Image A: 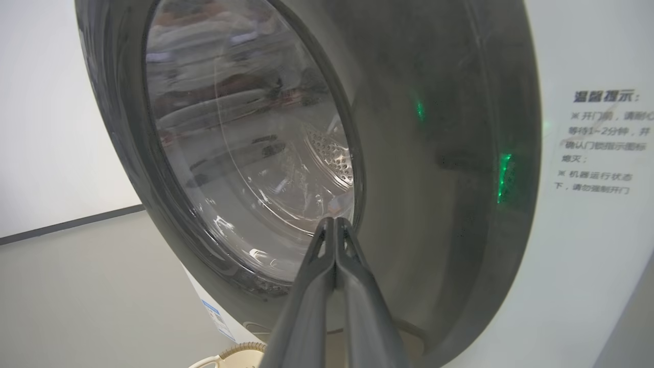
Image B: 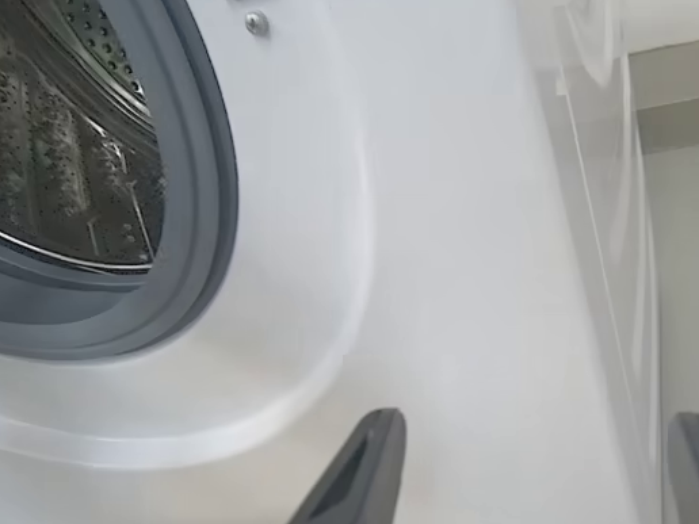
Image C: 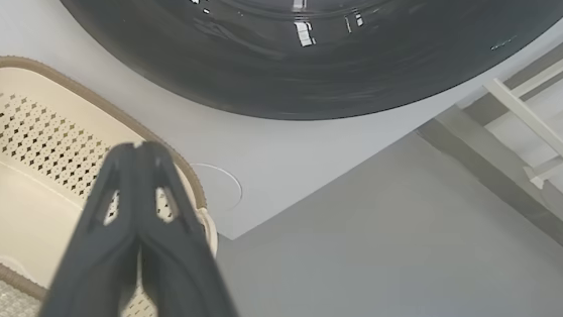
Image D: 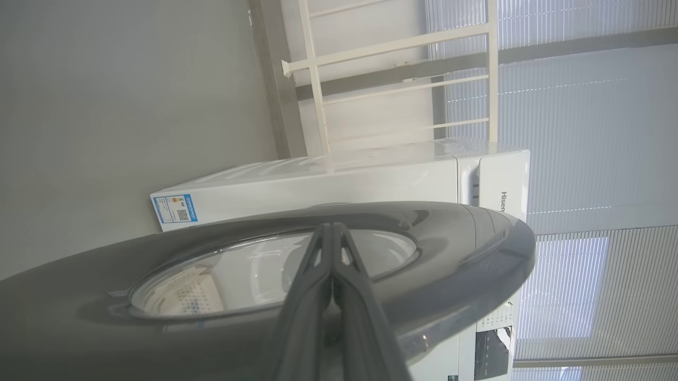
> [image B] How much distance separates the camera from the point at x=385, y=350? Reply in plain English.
Relative to the camera, the point at x=385, y=350 sits at a depth of 0.322 metres.
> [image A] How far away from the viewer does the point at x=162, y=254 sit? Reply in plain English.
The camera's distance to the point at x=162, y=254 comes out to 0.930 metres.
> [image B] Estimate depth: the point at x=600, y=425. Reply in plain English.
The scene depth at the point at x=600, y=425 is 0.307 metres.
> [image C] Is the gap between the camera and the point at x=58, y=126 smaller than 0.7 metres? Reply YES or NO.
YES
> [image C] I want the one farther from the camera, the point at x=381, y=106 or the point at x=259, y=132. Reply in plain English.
Depth comparison of the point at x=381, y=106 and the point at x=259, y=132: the farther is the point at x=259, y=132.
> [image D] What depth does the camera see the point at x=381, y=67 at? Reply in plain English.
The z-distance from the camera to the point at x=381, y=67 is 1.141 metres.
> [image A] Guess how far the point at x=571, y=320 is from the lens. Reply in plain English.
The point at x=571, y=320 appears at a camera distance of 0.126 metres.
